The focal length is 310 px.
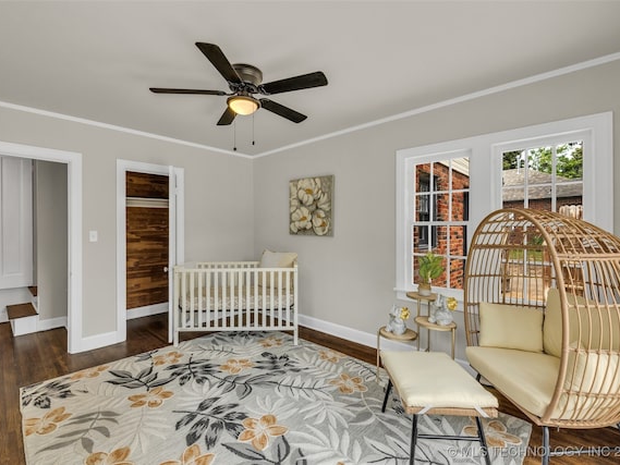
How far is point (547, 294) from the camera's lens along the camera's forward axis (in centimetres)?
236

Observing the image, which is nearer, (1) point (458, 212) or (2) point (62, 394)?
(2) point (62, 394)

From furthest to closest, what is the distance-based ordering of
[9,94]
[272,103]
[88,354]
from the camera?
[88,354], [9,94], [272,103]

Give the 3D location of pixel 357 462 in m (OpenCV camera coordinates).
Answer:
(0.27, 1.30, 1.79)

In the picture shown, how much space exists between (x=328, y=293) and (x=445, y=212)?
5.44 ft

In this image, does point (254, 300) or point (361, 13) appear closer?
point (361, 13)

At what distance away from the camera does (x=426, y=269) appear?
2.79 m

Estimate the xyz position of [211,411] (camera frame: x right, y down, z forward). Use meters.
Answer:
(-0.70, 1.27, 2.21)

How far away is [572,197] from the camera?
2.46 meters

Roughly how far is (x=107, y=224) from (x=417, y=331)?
3.44 m

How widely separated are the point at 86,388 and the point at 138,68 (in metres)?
2.55

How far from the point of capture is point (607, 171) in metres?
2.22

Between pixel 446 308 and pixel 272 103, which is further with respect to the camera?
pixel 446 308

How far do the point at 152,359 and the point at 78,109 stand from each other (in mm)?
2554

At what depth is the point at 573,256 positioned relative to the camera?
1.69 meters

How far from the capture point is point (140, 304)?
4645 mm

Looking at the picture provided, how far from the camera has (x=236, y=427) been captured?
205cm

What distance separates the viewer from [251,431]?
2.01 metres

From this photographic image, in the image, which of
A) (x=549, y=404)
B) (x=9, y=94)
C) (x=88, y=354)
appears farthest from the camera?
(x=88, y=354)

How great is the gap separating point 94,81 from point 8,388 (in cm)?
259

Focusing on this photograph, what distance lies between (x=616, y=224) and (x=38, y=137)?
490cm

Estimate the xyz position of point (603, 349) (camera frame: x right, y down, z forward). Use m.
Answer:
(1.70, 0.68, 1.90)

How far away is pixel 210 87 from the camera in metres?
2.52
